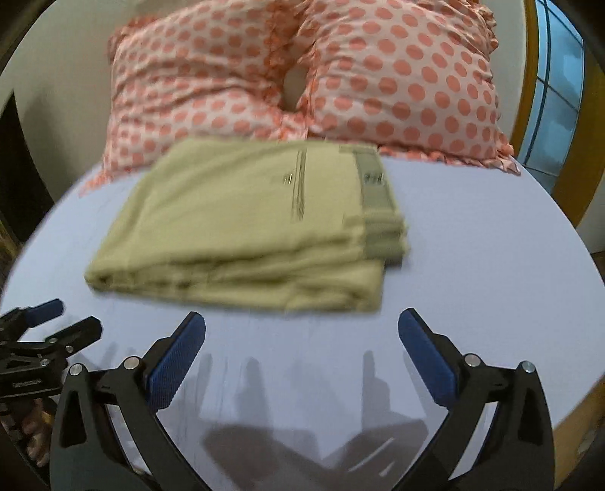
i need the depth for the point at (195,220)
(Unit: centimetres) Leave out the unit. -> 21.6
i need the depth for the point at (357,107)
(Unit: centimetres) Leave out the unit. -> 31.1
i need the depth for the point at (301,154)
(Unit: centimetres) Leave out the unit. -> 28.7
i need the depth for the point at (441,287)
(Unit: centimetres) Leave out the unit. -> 17.1
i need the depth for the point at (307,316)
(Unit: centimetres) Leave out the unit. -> 16.4
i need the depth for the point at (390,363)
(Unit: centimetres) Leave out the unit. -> 13.4
